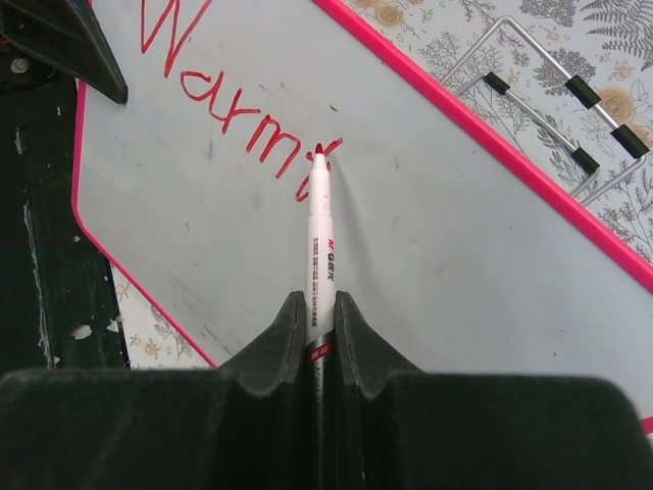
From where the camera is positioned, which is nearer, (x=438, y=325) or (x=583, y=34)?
(x=438, y=325)

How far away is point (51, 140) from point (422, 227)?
0.420m

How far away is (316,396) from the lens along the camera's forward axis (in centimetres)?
10.5

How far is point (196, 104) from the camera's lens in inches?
8.45

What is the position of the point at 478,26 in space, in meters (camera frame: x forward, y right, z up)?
(0.431, 0.164, 0.243)

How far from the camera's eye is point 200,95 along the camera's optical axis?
211 mm

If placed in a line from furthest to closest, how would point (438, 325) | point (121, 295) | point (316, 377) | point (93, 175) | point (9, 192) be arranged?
point (9, 192)
point (121, 295)
point (93, 175)
point (438, 325)
point (316, 377)

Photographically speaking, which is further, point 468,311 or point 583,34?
point 583,34

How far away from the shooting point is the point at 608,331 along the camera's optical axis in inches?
6.15

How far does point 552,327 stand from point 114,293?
357mm

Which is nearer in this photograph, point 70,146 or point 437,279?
point 437,279

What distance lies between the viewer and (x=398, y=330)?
20.5cm

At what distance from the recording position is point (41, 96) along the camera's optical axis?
1.409 ft

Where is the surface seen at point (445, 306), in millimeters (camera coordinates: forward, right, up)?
(186, 55, -26)

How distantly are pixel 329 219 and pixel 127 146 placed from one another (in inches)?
7.40

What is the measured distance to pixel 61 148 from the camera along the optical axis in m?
0.412

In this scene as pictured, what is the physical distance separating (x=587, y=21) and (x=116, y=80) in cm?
47.3

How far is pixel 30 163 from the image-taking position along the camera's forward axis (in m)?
0.407

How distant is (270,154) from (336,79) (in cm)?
5.3

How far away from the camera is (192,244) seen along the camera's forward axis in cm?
27.0

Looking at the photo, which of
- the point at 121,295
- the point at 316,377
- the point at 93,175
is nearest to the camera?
the point at 316,377

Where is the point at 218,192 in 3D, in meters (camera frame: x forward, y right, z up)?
(0.233, -0.063, 0.033)

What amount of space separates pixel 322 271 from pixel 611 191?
373mm
